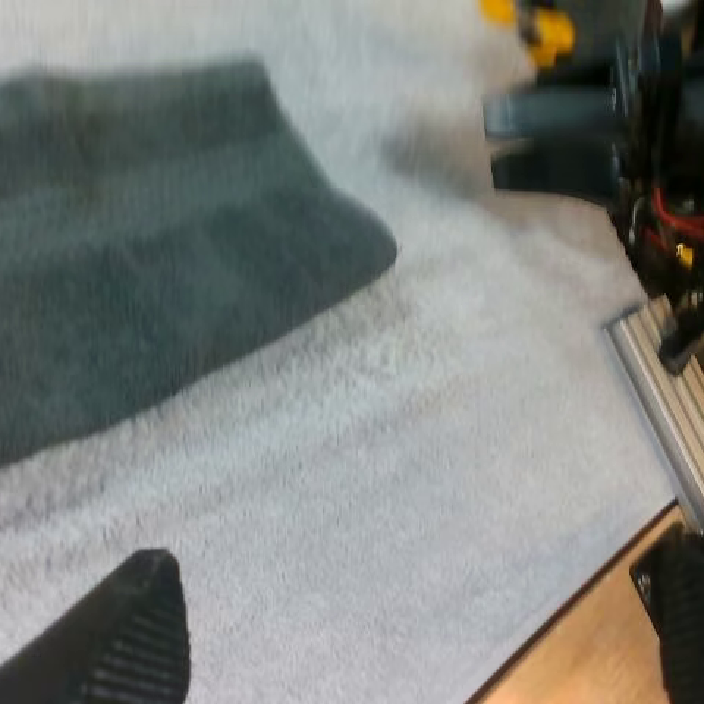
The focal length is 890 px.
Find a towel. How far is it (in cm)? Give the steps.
Location: (91, 310)
Edges: (34, 77), (158, 400)
Size in pixels = √((158 - 34)² + (400 - 77)²) = 346 px
True size ≈ 14.2 cm
Distance = focal length · true size / size in pixels = 890 · 14.2 / 346 = 36.5 cm
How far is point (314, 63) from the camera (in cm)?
49.4
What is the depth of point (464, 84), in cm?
59.3
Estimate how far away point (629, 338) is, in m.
0.60
